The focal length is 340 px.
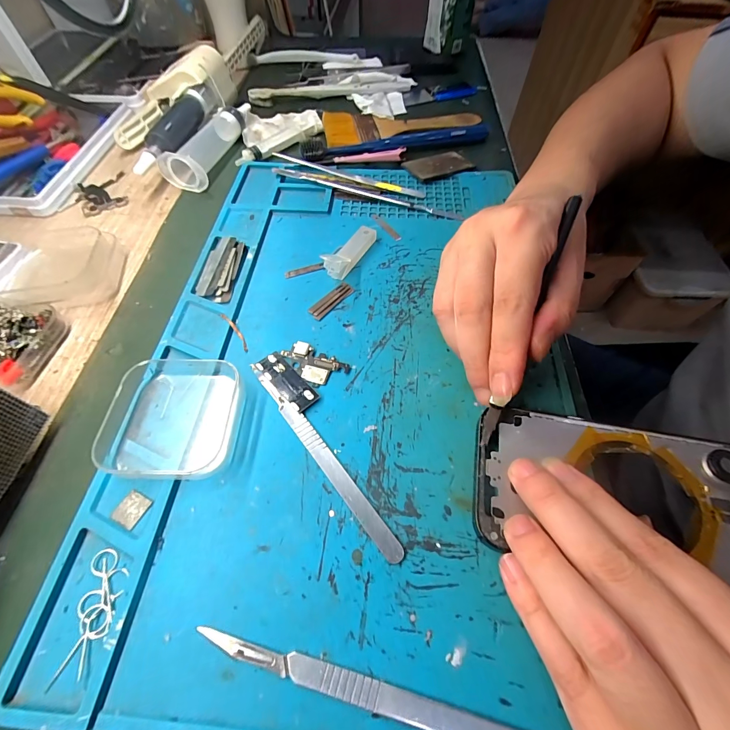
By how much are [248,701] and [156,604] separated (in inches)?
2.14

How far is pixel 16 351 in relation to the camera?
0.691 ft

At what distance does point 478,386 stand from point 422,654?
120mm

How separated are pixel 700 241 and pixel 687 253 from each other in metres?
0.05

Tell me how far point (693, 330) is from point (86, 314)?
5.069ft

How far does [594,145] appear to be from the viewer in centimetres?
23.7

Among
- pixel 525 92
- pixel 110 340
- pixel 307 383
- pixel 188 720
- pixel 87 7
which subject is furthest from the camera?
pixel 525 92

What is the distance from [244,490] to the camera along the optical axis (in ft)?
0.56

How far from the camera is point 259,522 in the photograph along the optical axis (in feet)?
0.54

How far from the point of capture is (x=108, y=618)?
0.469 feet

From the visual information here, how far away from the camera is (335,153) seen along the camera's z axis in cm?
32.6

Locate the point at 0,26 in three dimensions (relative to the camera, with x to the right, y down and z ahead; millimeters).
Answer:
(-350, -325, 331)

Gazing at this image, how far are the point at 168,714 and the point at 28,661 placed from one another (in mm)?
61

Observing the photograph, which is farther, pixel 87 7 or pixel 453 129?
pixel 87 7

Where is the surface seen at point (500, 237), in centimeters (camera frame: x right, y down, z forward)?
(6.8, -6.4, 17.4)

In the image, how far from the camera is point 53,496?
0.17m

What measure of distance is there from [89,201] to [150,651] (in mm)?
340

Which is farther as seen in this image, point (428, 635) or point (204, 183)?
point (204, 183)

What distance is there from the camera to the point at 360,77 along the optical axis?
38.8 cm

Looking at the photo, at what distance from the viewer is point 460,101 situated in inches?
15.39

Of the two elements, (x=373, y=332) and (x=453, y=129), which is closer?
(x=373, y=332)

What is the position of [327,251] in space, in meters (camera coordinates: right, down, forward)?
(-0.029, -0.087, 0.264)

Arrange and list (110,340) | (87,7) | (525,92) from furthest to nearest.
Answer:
(525,92) > (87,7) > (110,340)
